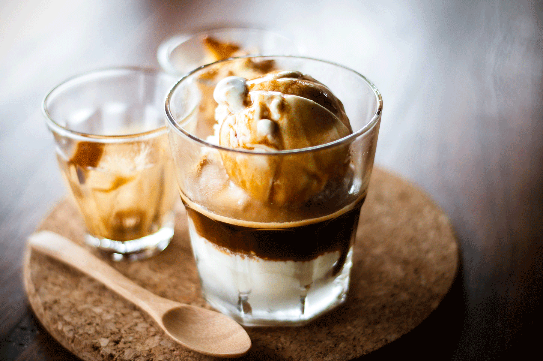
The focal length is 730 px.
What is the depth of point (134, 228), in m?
0.367
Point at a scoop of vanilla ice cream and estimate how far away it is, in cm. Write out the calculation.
Position in the image: (281, 129)
Edges: (227, 77), (325, 185)
Span in the image = sqrt((325 - 227)^2 + (185 - 77)^2) = 146 px
Physical span ≈ 5.5 cm
Distance from the camera = focal length * physical span / span in the image = 730 * 5.5 / 146 = 27.5 cm
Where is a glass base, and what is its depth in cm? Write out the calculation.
Position in the image: (269, 286)
Edges: (200, 278), (345, 296)
Span in the image = sqrt((345 - 200)^2 + (296 - 278)^2) = 146 px
Physical span ≈ 6.3 cm
Distance from the camera = focal length * physical span / span in the image = 730 * 6.3 / 146 = 31.5 cm
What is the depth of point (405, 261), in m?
0.353
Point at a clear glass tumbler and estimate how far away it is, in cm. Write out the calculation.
Position in the image: (270, 230)
Edges: (270, 323), (276, 56)
Span in the image = sqrt((276 - 270)^2 + (323 - 56)^2) = 267 px
Physical span ≈ 10.9 cm
Distance from the camera = focal length * physical span / span in the image = 730 * 10.9 / 267 = 29.8 cm
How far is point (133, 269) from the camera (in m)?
0.353
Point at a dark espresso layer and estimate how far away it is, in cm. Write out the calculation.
Position in the image: (283, 236)
Edges: (196, 231), (353, 239)
Span in the image = sqrt((353 - 196)^2 + (239 - 231)^2) = 157 px
Physical span ≈ 6.3 cm
Distance from the camera = focal length * physical span / span in the image = 730 * 6.3 / 157 = 29.3 cm
